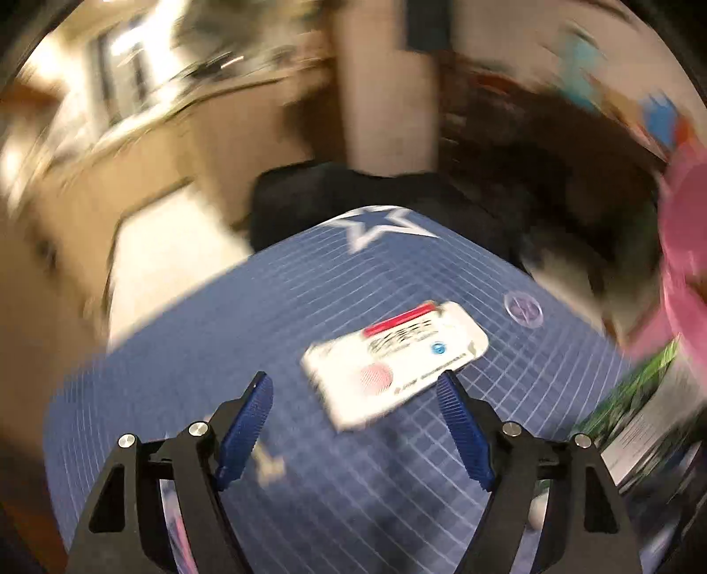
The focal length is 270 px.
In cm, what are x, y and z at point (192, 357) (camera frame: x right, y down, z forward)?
(-14.1, 5.1, 20.5)

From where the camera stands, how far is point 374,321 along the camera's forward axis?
22.4 centimetres

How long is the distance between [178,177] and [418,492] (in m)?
2.746

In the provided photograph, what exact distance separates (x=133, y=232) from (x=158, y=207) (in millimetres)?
386

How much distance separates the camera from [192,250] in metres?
1.282

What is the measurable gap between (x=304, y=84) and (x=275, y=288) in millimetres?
1056

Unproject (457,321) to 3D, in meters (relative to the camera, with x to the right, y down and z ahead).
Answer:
(0.080, 0.017, 0.197)

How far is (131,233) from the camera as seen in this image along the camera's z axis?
1573 millimetres

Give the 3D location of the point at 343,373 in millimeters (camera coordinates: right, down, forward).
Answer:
(-6, 49, 176)

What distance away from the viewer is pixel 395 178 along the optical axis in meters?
1.270

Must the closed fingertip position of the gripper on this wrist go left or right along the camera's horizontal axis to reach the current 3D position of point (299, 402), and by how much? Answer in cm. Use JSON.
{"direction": "left", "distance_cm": 3.7}

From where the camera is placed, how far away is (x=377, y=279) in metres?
0.260

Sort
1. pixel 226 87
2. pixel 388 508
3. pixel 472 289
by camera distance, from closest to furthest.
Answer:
pixel 388 508, pixel 472 289, pixel 226 87

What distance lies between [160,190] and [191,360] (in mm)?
2577

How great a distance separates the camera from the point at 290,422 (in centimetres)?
16.7

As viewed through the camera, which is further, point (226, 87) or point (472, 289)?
point (226, 87)

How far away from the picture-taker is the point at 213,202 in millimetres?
1324

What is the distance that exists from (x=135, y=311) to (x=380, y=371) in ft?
4.407

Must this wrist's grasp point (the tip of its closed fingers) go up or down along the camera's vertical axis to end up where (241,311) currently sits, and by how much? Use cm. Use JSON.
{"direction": "up", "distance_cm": 2.4}

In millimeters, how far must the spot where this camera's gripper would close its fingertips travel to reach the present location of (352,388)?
43

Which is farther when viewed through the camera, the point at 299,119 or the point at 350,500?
the point at 299,119

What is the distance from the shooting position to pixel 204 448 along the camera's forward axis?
0.061m

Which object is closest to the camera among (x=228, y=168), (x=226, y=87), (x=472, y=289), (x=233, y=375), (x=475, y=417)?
(x=475, y=417)

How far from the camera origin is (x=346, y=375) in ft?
0.572

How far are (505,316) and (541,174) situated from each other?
1380 mm

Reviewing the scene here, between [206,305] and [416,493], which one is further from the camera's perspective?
[206,305]

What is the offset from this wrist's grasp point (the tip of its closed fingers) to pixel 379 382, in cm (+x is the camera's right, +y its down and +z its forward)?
(1.7, 1.8, 3.9)
